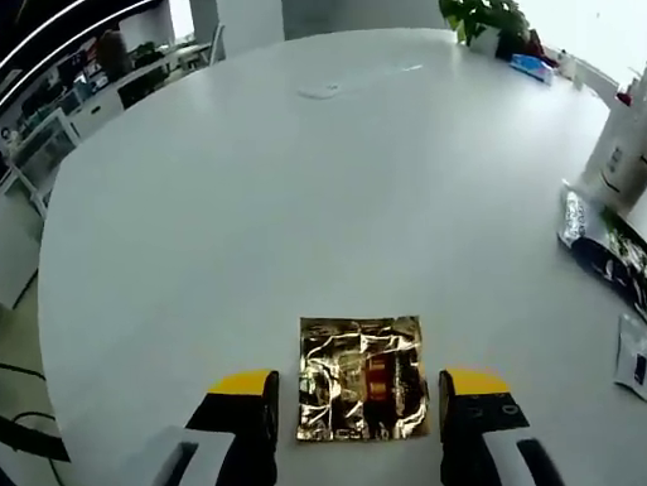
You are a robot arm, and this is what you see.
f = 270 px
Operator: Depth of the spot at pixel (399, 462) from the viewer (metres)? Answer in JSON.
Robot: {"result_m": 0.087}
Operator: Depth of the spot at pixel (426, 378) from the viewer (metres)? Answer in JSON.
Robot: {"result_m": 0.111}
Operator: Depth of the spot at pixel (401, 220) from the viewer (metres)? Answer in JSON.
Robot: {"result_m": 0.176}
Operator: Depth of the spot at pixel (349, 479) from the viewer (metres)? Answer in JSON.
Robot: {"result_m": 0.085}
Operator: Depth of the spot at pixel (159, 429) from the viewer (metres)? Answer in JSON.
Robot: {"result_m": 0.099}
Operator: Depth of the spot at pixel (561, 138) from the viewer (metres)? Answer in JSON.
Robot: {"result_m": 0.261}
